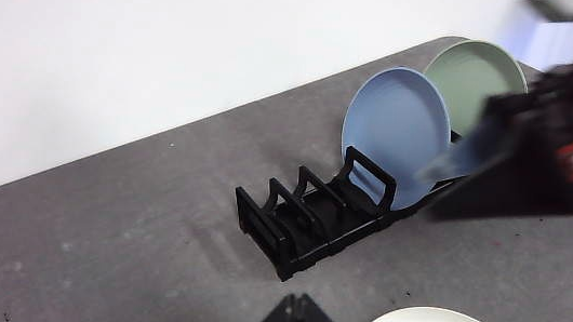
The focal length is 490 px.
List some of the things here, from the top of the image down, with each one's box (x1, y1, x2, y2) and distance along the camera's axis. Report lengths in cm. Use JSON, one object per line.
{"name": "green plate", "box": [424, 40, 527, 135], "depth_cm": 75.2}
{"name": "blue plate", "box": [342, 67, 451, 210], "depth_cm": 69.5}
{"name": "black dish rack", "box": [236, 146, 452, 281], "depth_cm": 68.1}

